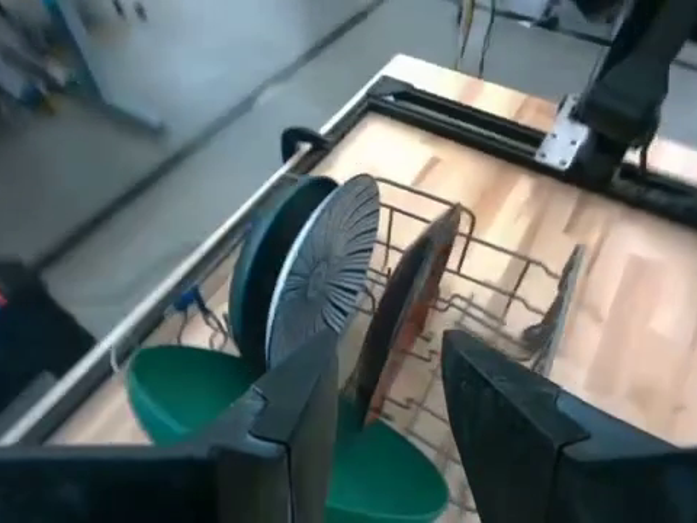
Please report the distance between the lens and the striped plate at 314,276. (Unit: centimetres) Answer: The camera is 44.0 cm from the striped plate at 314,276.
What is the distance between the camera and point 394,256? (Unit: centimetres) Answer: About 61.0 cm.
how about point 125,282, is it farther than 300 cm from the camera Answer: no
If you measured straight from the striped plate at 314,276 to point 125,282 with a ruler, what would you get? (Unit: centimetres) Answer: Approximately 138.1 cm.
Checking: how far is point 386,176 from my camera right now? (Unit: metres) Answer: That's 0.704 m.
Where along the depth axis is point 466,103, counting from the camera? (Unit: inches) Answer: About 31.4 in.
